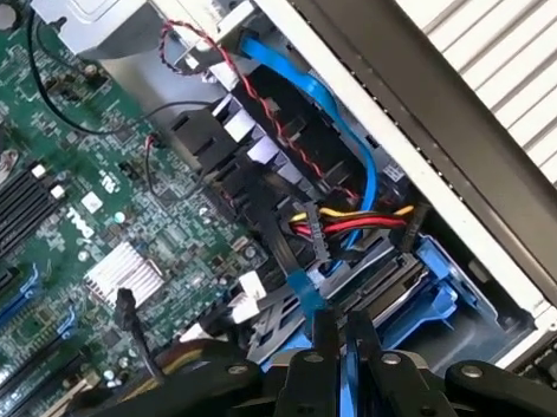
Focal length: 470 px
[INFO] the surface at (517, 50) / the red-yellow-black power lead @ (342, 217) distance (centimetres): 27.8
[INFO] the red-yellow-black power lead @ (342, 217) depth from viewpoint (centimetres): 18.1
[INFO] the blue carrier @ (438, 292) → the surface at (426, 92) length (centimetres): 10.7
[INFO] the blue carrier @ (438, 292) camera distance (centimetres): 24.2
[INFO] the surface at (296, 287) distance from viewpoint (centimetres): 18.5
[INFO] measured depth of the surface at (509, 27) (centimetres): 35.9
